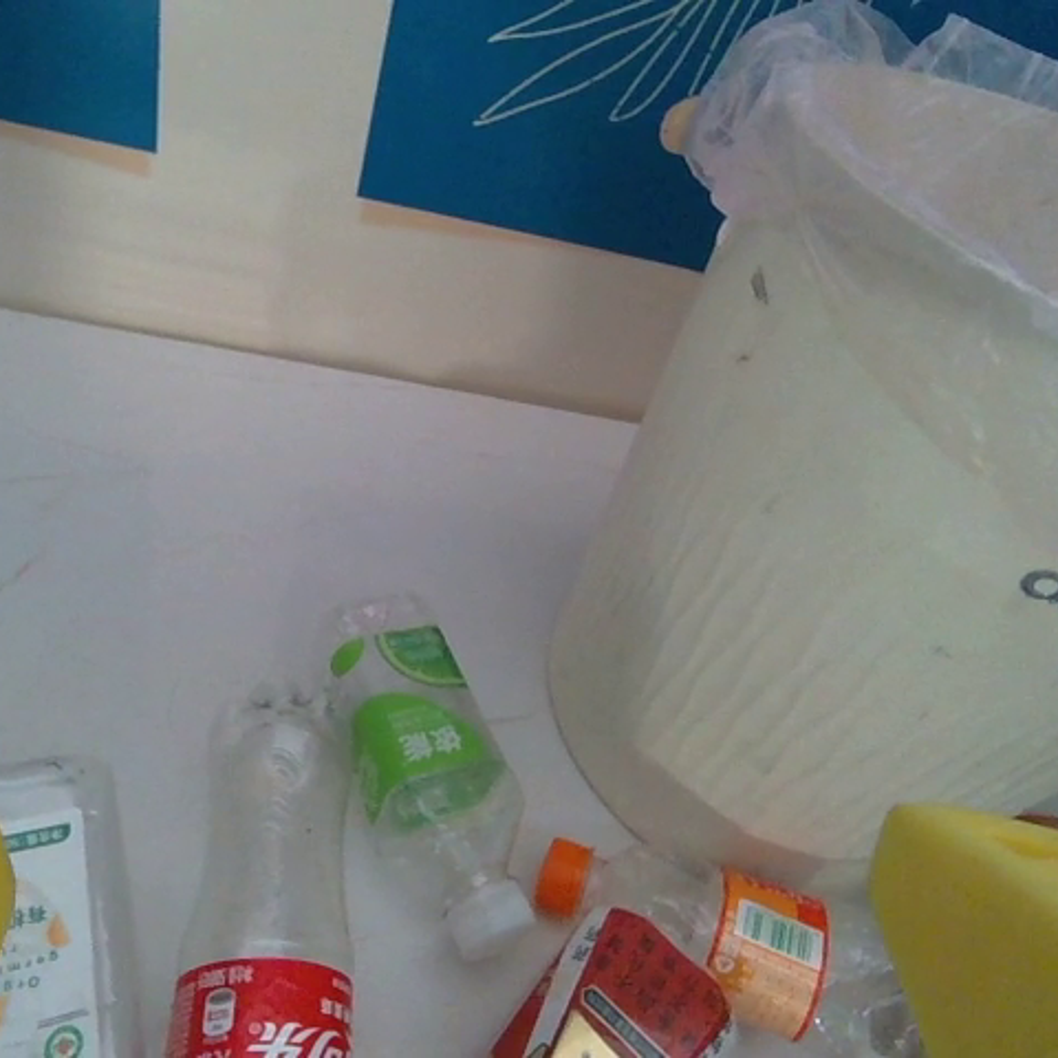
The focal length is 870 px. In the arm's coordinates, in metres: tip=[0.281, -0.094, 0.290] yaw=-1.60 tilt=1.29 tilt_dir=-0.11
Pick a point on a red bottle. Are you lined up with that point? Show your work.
Red bottle: pixel (265, 973)
Going straight down, the gripper lands: below the image
Error right in the image ≈ -0.002 m
Error up in the image ≈ 0.065 m
Image right, in the arm's axes = (cos(yaw), sin(yaw)) = (cos(-1.60), sin(-1.60)) = (-0.029, -1.000)
Image up, in the arm's axes = (-sin(yaw), cos(yaw)) = (1.000, -0.029)
Move = error right × image right + error up × image up = -0.002 × (-0.029, -1.000) + 0.065 × (1.000, -0.029) = (0.065, 0.000) m
Target = tip + move = (0.281, -0.094) + (0.065, 0.000) = (0.346, -0.094) m
Distance to move = √(0.065² + 0.000²) = 0.065 m
Lined up (within 0.02 m)? 0.065 ≥ 0.02, so no
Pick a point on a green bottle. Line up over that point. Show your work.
Green bottle: pixel (426, 761)
Going straight down, the gripper lands: below the image
Error right in the image ≈ 0.052 m
Error up in the image ≈ 0.153 m
Image right, in the arm's axes = (cos(yaw), sin(yaw)) = (cos(-1.60), sin(-1.60)) = (-0.029, -1.000)
Image up, in the arm's axes = (-sin(yaw), cos(yaw)) = (1.000, -0.029)
Move = error right × image right + error up × image up = 0.052 × (-0.029, -1.000) + 0.153 × (1.000, -0.029) = (0.151, -0.056) m
Target = tip + move = (0.281, -0.094) + (0.151, -0.056) = (0.432, -0.150) m
Distance to move = √(0.151² + (-0.056)²) = 0.161 m
Lined up before the move (within 0.02 m)? 0.161 ≥ 0.02, so no
